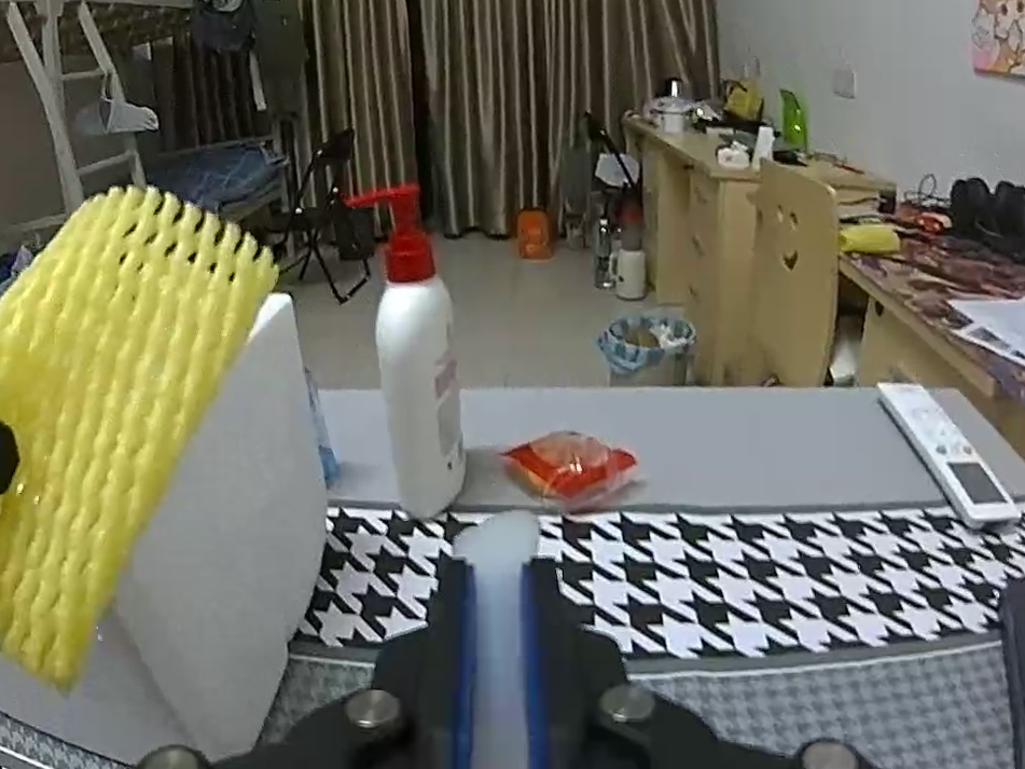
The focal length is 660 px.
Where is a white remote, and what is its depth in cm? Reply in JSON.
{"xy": [943, 449], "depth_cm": 40.8}
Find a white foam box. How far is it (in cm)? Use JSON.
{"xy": [237, 535], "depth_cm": 26.0}
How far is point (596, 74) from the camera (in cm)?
338.2
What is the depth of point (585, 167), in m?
3.27
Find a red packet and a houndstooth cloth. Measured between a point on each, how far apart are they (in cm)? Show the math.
Red packet: pixel (571, 465), depth ≈ 41.7 cm
Houndstooth cloth: pixel (765, 589), depth ≈ 34.0 cm
Gap across the image ≈ 12.2 cm
Depth gap = 41.7 - 34.0 = 7.7 cm
Distance = sqrt(gap across the image^2 + depth gap^2) = sqrt(12.2^2 + 7.7^2) = 14.4 cm
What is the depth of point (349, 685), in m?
0.30
